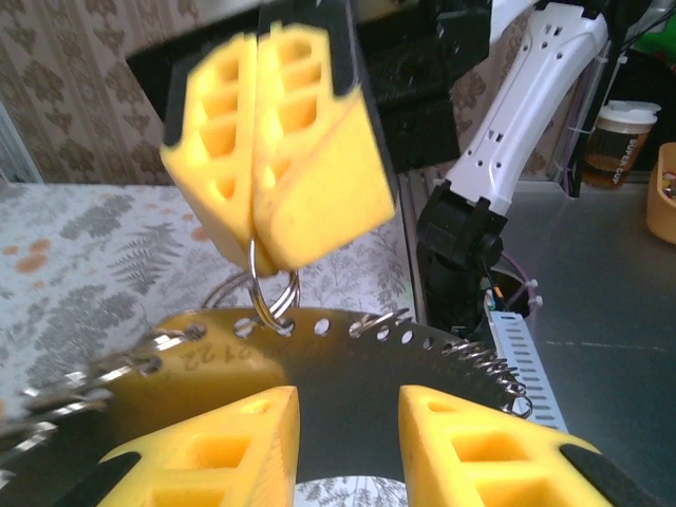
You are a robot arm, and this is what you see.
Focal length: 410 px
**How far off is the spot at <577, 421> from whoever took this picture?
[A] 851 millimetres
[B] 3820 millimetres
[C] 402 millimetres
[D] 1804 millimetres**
[C]

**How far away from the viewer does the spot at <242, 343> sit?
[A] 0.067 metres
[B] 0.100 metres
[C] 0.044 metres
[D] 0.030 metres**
[B]

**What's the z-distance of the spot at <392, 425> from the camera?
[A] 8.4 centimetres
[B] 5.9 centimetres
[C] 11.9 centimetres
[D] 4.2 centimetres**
[C]

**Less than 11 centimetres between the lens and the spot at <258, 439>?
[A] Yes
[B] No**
[A]

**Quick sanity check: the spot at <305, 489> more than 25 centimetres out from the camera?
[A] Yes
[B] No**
[A]

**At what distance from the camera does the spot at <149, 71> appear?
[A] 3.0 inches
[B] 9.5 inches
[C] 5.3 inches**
[C]

